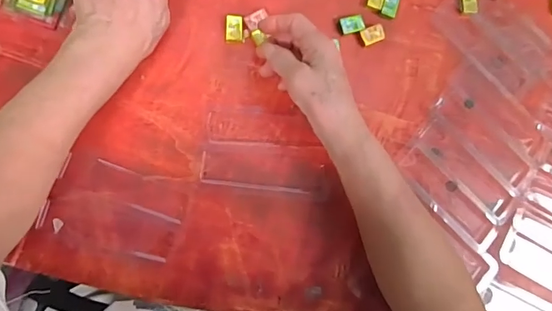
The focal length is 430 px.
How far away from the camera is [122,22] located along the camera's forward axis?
1.223ft

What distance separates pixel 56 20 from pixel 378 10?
328mm

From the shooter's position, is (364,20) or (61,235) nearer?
(61,235)

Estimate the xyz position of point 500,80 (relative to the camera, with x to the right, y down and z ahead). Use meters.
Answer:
(0.253, -0.084, 0.496)

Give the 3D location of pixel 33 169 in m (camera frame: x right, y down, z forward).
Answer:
(-0.185, 0.011, 0.327)

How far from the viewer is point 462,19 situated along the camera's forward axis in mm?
493

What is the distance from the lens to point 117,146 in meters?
0.42

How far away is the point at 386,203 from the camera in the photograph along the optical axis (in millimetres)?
376

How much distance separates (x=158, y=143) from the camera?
42.3 centimetres

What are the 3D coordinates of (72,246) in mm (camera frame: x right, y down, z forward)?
(-191, 86, 404)

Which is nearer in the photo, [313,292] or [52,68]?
[52,68]

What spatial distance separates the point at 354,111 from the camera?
37.7cm

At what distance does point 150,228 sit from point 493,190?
371mm

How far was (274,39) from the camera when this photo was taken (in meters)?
0.43

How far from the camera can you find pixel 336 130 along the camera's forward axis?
377 millimetres

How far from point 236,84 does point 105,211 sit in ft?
0.58

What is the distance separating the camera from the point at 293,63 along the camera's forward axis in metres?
0.39

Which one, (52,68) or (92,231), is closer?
(52,68)

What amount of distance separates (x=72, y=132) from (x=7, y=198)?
0.226 ft

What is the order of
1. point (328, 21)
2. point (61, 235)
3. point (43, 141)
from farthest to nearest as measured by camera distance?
point (328, 21), point (61, 235), point (43, 141)

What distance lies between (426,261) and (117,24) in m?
0.33

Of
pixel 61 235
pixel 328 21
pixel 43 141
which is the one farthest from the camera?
pixel 328 21

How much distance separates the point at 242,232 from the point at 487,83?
1.045 ft
